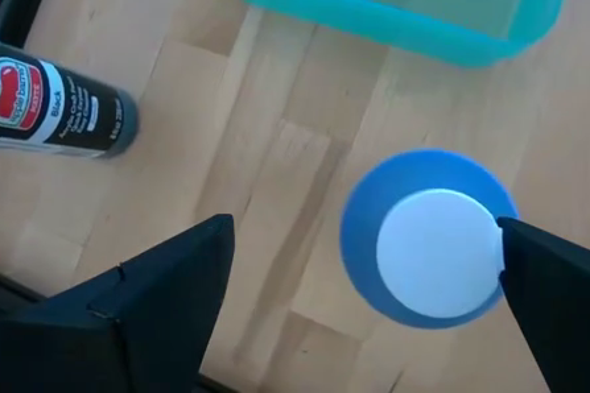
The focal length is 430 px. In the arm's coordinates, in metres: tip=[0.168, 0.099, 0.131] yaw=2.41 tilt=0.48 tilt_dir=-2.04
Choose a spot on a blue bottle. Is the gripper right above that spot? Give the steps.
Blue bottle: at (429, 239)
Spot straight below the gripper: (361, 234)
Gap right in the image ≈ 0.016 m
Gap up in the image ≈ 0.000 m
Image right, in the arm's axes = (cos(yaw), sin(yaw)) = (cos(2.41), sin(2.41)) = (-0.744, 0.668)
Image up, in the arm's axes = (-sin(yaw), cos(yaw)) = (-0.668, -0.744)
Move = gap right × image right + gap up × image up = 0.016 × (-0.744, 0.668) + 0.000 × (-0.668, -0.744) = (-0.012, 0.011) m
Target = tip + move = (0.168, 0.099) + (-0.012, 0.011) = (0.156, 0.110) m
Distance to move = √((-0.012)² + 0.011²) = 0.016 m
Lined up (within 0.02 m)? 0.016 < 0.02, so yes
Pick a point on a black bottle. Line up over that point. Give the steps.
Black bottle: at (34, 110)
Spot straight below the gripper: (361, 234)
Gap right in the image ≈ -0.152 m
Gap up in the image ≈ 0.053 m
Image right, in the arm's axes = (cos(yaw), sin(yaw)) = (cos(2.41), sin(2.41)) = (-0.744, 0.668)
Image up, in the arm's axes = (-sin(yaw), cos(yaw)) = (-0.668, -0.744)
Move = gap right × image right + gap up × image up = -0.152 × (-0.744, 0.668) + 0.053 × (-0.668, -0.744) = (0.078, -0.141) m
Target = tip + move = (0.168, 0.099) + (0.078, -0.141) = (0.246, -0.042) m
Distance to move = √(0.078² + (-0.141)²) = 0.161 m
Lined up before moving (within 0.02 m)? 0.161 ≥ 0.02, so no
